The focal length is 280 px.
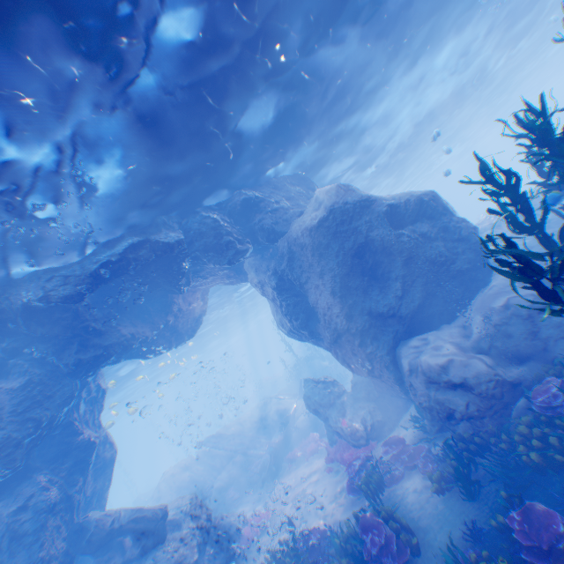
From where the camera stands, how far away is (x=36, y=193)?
7.00 metres

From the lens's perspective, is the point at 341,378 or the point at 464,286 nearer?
the point at 464,286

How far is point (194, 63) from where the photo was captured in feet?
22.5

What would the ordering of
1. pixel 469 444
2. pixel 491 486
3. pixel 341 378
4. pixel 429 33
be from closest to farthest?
pixel 491 486, pixel 469 444, pixel 429 33, pixel 341 378

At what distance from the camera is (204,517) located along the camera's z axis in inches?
463

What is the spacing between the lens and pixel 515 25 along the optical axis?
17.8 meters

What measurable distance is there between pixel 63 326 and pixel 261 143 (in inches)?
390

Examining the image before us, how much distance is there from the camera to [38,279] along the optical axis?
8.94 meters

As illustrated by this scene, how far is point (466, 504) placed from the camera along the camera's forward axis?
734 cm

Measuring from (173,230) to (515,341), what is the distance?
11.9m

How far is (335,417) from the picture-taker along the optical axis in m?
14.0

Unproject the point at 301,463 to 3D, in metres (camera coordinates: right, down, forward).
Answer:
(1.27, 11.64, 18.03)

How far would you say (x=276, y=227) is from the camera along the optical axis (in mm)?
12617

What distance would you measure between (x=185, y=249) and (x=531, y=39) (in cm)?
3174

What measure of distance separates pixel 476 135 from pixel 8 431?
60.5 m

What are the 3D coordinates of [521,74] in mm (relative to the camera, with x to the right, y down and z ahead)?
(25506, -22124, 30062)

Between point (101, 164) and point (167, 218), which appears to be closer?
point (101, 164)

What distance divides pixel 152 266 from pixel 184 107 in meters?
5.71

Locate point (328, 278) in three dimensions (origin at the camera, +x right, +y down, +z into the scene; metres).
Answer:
(1.90, -0.16, 11.59)

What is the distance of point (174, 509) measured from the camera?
1210 centimetres

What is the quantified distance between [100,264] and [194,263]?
12.8 ft

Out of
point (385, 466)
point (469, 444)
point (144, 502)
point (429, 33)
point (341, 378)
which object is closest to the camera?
point (469, 444)

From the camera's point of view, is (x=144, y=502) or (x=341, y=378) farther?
(x=144, y=502)
